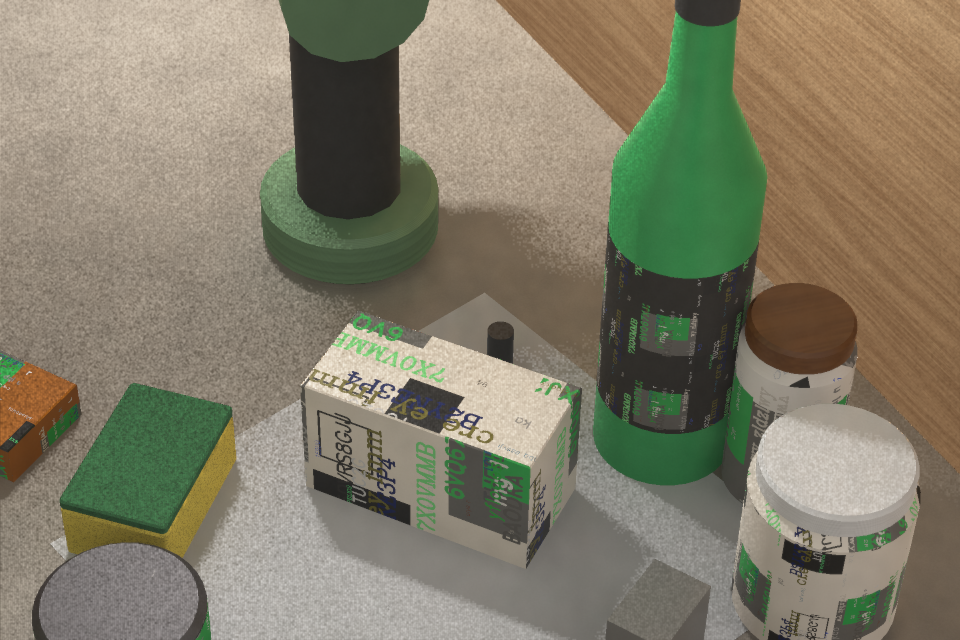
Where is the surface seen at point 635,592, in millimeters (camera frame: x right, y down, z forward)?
(76, 133, 1064)

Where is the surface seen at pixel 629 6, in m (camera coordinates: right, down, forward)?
(0.117, -0.246, 1.713)

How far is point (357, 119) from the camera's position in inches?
48.26

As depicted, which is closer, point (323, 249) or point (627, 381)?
point (627, 381)

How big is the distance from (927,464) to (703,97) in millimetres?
283

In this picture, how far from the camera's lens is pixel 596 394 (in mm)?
1176

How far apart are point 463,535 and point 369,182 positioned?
235 mm

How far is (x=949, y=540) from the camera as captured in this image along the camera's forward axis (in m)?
1.15

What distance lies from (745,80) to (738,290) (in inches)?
21.04

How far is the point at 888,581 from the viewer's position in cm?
105.4

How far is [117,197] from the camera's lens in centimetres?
133.9

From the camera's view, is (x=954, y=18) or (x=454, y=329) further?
(x=954, y=18)

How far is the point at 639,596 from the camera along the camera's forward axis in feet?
3.48

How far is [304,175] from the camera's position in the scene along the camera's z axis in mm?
1267

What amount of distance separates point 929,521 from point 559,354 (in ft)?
0.75

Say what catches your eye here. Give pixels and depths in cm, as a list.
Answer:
- bottle [679, 261]: 106.3 cm
- cap [500, 341]: 121.7 cm

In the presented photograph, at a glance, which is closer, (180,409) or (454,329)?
(180,409)

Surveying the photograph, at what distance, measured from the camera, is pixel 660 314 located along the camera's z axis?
1.09 meters
